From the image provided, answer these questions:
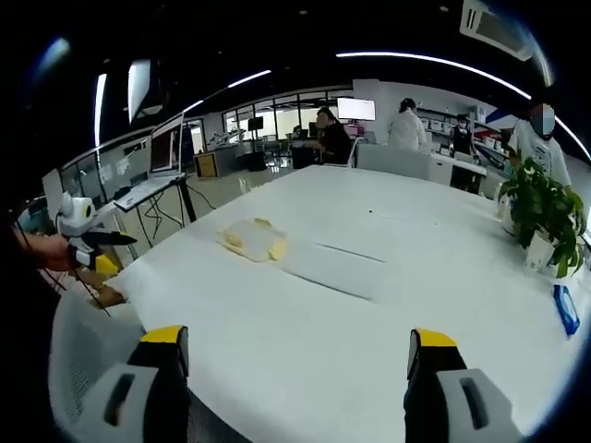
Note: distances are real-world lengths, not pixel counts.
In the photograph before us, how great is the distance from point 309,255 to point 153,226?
2.957 meters

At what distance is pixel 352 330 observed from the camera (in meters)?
0.239

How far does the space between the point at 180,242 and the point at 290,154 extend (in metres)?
5.103

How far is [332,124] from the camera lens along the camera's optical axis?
6.537 feet

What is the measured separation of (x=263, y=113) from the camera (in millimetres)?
5291

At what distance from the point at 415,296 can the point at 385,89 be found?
540.7 centimetres

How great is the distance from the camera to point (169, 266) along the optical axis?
0.390 m

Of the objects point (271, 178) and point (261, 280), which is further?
point (271, 178)

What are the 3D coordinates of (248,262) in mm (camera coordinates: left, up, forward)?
(99, -55, 390)

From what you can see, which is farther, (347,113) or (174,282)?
(347,113)

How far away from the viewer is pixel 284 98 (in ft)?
16.217

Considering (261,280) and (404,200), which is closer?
(261,280)

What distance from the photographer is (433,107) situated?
304.4 cm

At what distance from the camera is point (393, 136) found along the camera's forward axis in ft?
6.609

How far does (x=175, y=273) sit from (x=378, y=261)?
43.1 cm

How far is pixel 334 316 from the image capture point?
0.265 metres

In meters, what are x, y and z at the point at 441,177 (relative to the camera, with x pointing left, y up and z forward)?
(-1.983, 0.797, 2.027)
